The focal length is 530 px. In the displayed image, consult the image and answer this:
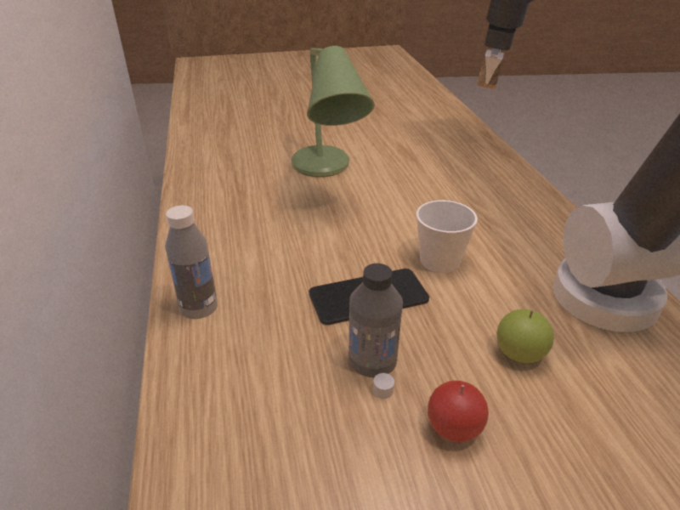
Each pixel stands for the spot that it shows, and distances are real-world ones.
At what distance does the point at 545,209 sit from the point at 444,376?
0.430m

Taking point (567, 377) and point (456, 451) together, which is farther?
point (567, 377)

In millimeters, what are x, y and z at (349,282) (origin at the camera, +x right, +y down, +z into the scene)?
(13, 38, 731)

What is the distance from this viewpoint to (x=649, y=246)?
605 mm

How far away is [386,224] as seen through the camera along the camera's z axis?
863mm

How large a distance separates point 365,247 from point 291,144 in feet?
1.293

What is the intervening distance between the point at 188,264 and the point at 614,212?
1.651ft

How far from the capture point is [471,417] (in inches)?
20.02

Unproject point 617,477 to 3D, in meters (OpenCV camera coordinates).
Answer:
(0.265, 0.212, 0.510)

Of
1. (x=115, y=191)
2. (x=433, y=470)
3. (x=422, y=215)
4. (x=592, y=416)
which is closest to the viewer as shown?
(x=433, y=470)

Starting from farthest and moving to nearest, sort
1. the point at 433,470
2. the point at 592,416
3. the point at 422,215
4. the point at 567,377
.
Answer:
the point at 422,215 > the point at 567,377 > the point at 592,416 > the point at 433,470

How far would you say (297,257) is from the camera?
792 millimetres

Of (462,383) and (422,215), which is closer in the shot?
(462,383)

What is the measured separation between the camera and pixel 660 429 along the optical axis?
55.3 centimetres

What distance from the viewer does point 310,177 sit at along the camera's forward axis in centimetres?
99.2

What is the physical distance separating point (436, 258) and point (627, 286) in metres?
0.238

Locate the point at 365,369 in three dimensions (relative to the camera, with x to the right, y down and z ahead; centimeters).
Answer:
(2.8, 12.9, 60.2)

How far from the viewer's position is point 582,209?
2.141 feet

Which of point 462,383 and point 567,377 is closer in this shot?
point 462,383

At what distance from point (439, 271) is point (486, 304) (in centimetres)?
8.6

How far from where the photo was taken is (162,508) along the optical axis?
484 millimetres

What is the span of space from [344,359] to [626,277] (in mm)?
346

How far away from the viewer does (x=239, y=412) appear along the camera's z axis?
1.864 feet
